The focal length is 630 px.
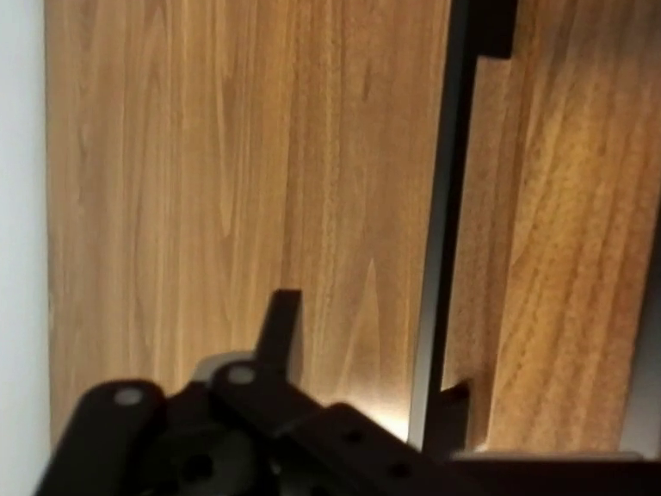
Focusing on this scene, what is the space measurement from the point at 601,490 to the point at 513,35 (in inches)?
8.87

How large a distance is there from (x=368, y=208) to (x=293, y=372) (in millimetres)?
216

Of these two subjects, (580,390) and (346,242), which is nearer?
(580,390)

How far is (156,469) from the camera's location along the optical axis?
10.9 centimetres

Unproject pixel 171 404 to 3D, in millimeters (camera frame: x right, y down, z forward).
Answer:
(-28, 28, 115)

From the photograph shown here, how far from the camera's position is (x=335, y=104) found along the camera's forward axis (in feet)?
1.169

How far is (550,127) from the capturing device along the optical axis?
0.262 meters

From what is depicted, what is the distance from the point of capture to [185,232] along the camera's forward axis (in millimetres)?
495

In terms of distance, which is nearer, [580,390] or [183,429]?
[183,429]

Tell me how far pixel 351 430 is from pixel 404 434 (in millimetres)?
263

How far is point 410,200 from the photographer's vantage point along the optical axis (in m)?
0.323

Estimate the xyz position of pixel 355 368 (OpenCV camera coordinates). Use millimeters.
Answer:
(15, 70, 366)

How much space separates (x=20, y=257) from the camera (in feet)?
2.321

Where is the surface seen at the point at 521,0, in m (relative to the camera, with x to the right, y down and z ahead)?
(0.081, -0.106, 0.266)

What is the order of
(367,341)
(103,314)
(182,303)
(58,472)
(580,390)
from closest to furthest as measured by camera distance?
(58,472) → (580,390) → (367,341) → (182,303) → (103,314)

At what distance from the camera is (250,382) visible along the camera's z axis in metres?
0.113

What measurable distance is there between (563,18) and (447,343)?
0.157m

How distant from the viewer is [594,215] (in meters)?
0.250

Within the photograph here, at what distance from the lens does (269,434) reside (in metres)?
0.097

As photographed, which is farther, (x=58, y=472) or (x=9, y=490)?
(x=9, y=490)

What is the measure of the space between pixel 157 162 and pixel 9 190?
0.855 feet

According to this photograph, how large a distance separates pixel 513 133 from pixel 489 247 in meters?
0.053

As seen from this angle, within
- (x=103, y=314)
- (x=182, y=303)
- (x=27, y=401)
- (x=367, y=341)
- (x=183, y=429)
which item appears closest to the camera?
(x=183, y=429)
